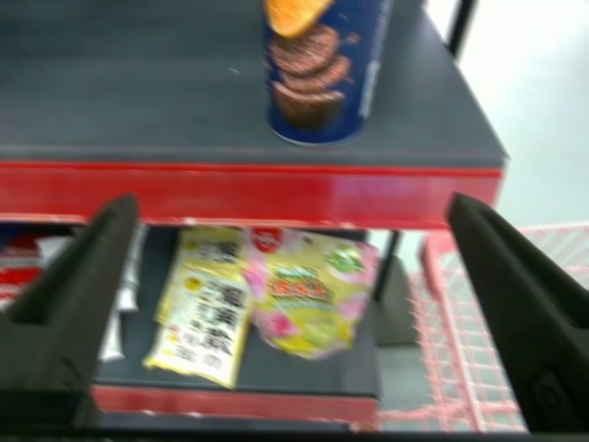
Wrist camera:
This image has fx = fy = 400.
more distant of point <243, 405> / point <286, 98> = point <243, 405>
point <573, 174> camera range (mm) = 1655
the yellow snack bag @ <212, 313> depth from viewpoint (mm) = 623
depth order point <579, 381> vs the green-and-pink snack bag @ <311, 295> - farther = green-and-pink snack bag @ <311, 295>
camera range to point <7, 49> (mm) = 351
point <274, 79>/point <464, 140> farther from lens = point <464, 140>
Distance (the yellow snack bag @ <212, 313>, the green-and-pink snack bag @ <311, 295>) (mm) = 182
